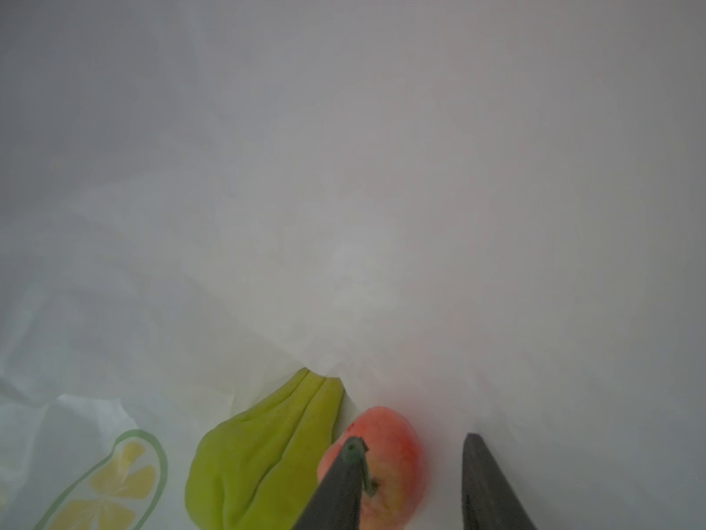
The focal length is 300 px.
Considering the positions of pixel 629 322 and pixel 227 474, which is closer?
pixel 629 322

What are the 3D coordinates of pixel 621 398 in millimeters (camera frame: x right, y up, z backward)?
(77, -36, -75)

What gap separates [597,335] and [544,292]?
2.0 cm

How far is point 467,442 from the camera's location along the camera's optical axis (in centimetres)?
8.1

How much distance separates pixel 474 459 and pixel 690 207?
0.293 ft

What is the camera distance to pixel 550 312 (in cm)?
9.4

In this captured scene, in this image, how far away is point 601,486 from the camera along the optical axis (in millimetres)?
75

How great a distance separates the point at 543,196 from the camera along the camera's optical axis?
4.08 inches

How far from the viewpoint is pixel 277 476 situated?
4.49 inches

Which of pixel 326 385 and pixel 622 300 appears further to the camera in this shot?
pixel 326 385

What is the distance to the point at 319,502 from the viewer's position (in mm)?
67

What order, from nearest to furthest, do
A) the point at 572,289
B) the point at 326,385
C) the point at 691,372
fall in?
1. the point at 691,372
2. the point at 572,289
3. the point at 326,385

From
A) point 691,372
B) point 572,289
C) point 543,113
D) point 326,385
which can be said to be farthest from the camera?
point 326,385

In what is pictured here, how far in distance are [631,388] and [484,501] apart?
0.054 metres

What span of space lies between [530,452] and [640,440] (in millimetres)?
31

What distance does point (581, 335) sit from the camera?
0.281 feet

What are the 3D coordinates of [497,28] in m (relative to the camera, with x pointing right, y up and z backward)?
(0.071, 0.108, -0.136)

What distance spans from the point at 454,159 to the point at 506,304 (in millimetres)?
70

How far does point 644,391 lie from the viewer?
0.072 metres

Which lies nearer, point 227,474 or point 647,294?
point 647,294

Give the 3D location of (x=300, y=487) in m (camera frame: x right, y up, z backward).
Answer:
(-0.018, -0.076, -0.111)

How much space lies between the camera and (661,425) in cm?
6.9
